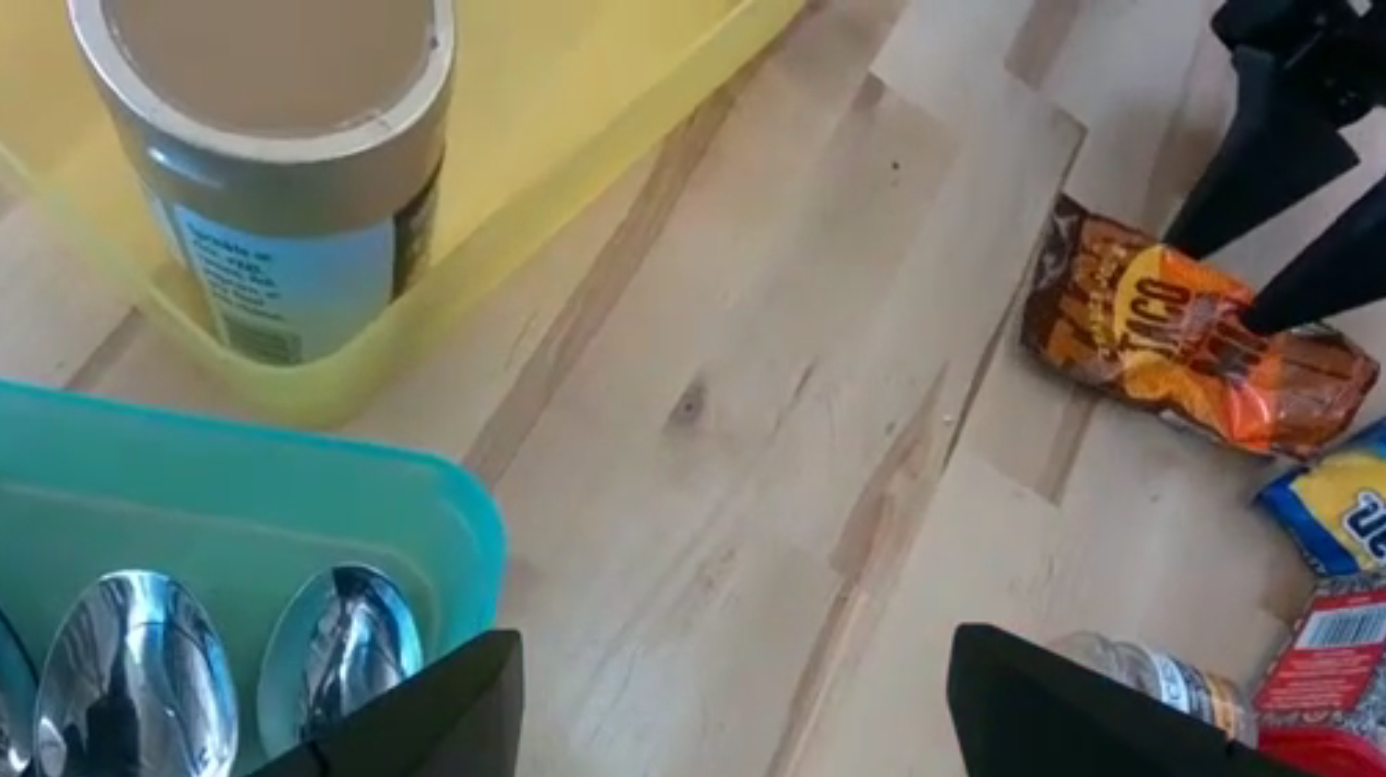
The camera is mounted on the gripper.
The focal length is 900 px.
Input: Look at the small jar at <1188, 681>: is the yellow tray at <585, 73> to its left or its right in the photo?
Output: left
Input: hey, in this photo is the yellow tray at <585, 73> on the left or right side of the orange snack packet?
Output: left
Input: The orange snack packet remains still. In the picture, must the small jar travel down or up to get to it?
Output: up
